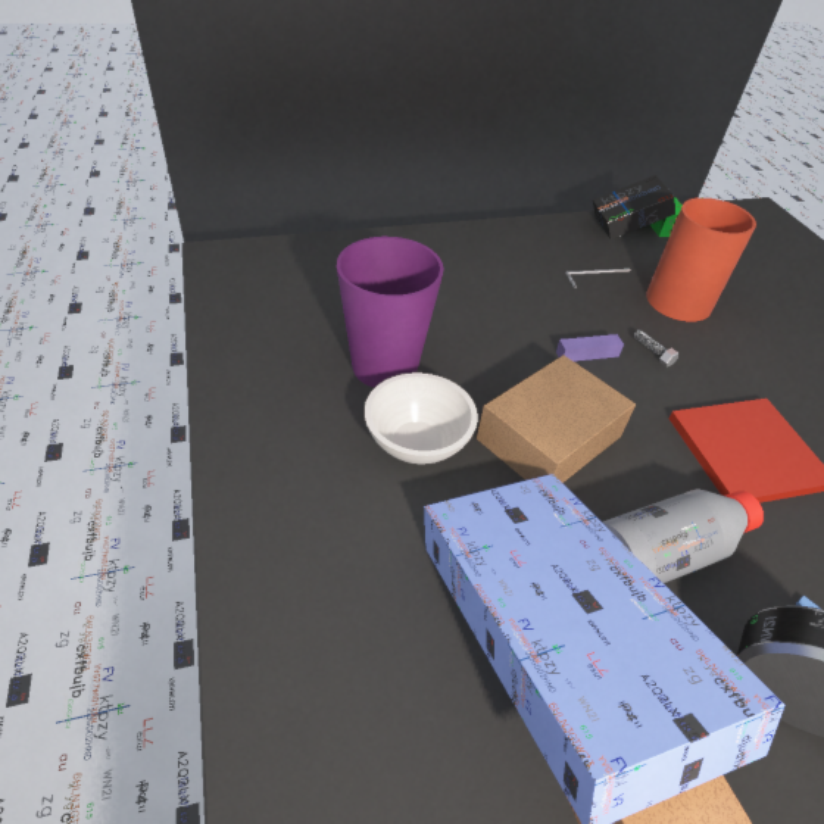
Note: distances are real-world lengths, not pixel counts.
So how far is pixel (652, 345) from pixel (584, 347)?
7.7 centimetres
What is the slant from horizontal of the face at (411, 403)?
53 deg
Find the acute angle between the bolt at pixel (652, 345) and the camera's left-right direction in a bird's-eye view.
56 deg
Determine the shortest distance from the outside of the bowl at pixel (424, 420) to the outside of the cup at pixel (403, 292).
1.7 centimetres
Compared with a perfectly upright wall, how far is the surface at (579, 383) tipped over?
90 deg
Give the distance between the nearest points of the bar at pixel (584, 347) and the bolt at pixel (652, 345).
2.6 centimetres
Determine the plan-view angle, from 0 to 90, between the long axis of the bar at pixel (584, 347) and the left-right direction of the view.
12 deg
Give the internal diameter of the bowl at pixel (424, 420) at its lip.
8.2 centimetres
